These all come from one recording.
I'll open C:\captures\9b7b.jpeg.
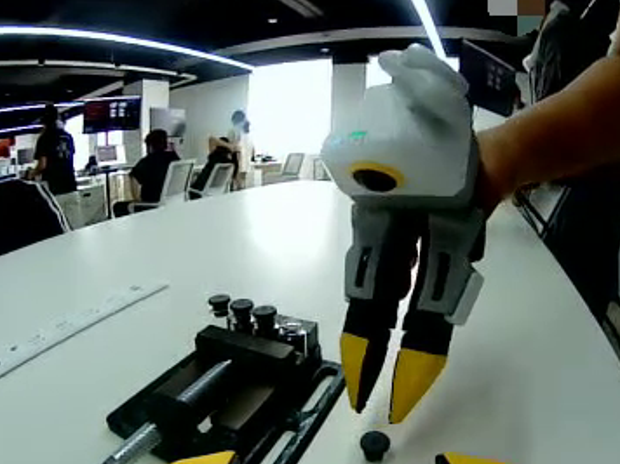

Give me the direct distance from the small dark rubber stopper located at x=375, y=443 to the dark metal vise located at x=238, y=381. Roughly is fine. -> 11 centimeters
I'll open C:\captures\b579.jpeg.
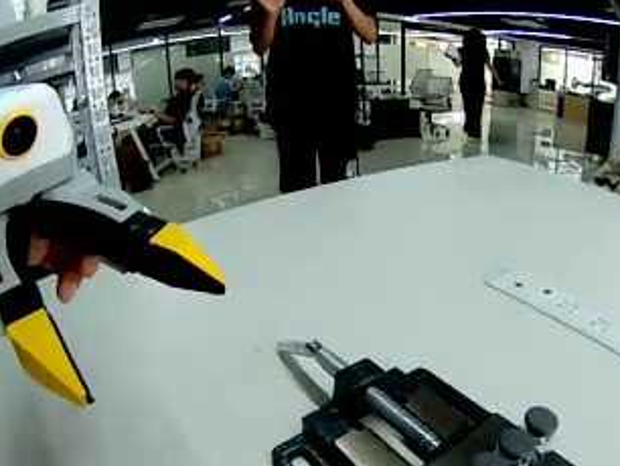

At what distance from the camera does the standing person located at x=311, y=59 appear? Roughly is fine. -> 143 centimeters
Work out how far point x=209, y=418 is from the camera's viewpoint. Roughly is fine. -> 29 centimeters
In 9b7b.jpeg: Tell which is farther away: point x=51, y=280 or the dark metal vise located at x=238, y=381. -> point x=51, y=280
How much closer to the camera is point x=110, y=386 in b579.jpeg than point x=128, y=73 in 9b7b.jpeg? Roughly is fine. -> 544 centimeters
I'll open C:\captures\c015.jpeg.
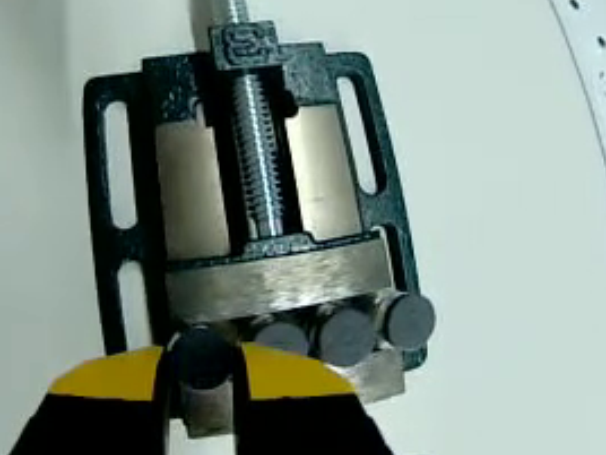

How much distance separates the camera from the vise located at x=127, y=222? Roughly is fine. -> 19 centimeters
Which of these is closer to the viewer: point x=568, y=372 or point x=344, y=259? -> point x=344, y=259
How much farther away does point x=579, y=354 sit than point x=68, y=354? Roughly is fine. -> 6 centimeters
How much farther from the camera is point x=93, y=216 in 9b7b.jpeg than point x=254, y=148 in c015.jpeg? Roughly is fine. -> 277 centimeters
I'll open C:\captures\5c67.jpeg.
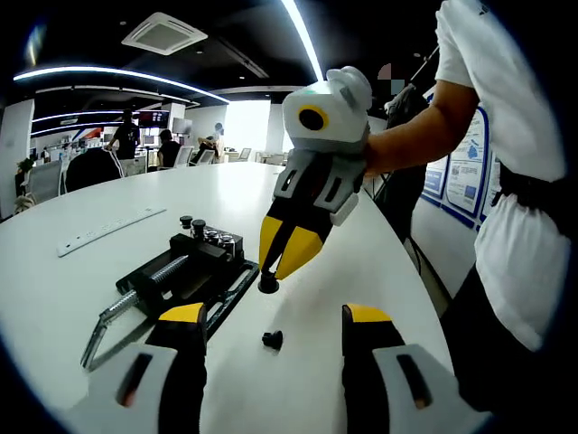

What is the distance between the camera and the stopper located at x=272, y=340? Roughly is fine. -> 14 centimeters
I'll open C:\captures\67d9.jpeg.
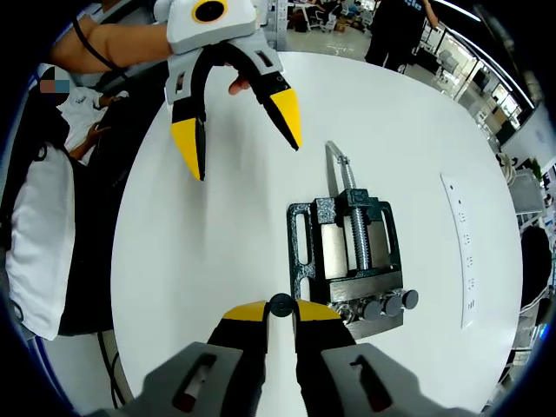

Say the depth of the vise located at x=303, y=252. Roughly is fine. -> 20 centimeters
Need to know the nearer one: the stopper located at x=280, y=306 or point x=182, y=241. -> the stopper located at x=280, y=306
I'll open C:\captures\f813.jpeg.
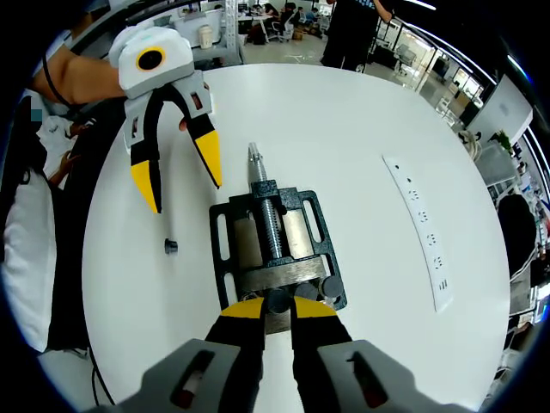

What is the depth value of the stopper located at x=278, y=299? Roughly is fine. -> 12 centimeters
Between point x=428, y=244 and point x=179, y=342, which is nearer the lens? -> point x=179, y=342
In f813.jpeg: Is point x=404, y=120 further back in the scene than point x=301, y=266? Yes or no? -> yes
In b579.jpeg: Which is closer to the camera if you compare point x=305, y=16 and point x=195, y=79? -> point x=305, y=16
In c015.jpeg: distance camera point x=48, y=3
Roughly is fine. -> 19 centimeters
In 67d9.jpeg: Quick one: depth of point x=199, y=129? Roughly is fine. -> 12 centimeters
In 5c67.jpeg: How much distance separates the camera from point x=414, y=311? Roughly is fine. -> 19 centimeters
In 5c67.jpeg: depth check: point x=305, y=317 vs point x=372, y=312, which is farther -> point x=305, y=317
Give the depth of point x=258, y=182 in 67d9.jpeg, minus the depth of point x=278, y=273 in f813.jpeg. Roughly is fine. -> 7 centimeters
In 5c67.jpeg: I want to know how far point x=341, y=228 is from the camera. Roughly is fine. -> 46 centimeters
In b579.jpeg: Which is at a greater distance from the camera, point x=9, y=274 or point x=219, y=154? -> point x=219, y=154
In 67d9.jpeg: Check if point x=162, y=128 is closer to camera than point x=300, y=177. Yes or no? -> no
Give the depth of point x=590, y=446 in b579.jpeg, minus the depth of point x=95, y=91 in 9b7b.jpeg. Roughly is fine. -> -576 centimeters
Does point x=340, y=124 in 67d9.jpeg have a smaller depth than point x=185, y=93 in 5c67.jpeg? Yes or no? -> yes
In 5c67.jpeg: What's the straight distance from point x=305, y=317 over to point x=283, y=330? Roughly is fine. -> 3 centimeters
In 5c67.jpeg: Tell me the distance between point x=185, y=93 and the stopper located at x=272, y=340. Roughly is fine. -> 671 centimeters
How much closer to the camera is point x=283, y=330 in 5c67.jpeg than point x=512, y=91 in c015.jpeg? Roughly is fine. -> 9 centimeters
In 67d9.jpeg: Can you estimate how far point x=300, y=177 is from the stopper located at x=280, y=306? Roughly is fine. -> 16 centimeters
